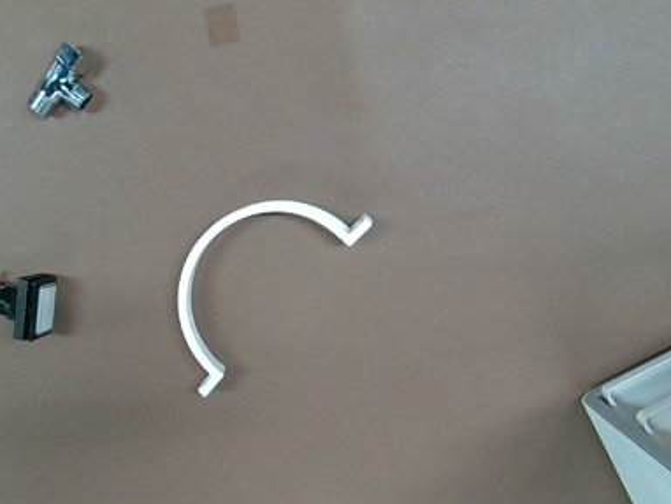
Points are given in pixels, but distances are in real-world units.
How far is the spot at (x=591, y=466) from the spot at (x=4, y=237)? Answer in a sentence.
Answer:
The real-world distance between the spot at (x=591, y=466) and the spot at (x=4, y=237) is approximately 53.5 cm.
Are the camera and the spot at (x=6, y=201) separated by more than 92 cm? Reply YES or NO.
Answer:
NO
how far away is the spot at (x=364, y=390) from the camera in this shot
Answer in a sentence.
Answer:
The spot at (x=364, y=390) appears at a camera distance of 57.7 cm.
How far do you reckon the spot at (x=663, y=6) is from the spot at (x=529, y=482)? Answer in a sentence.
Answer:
Going straight from the spot at (x=663, y=6) to the spot at (x=529, y=482) covers 41.0 cm.
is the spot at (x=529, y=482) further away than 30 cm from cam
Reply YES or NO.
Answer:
YES
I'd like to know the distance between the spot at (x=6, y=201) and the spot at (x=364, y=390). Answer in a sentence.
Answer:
In the real scene, the spot at (x=6, y=201) and the spot at (x=364, y=390) are separated by 33.3 cm, point to point.
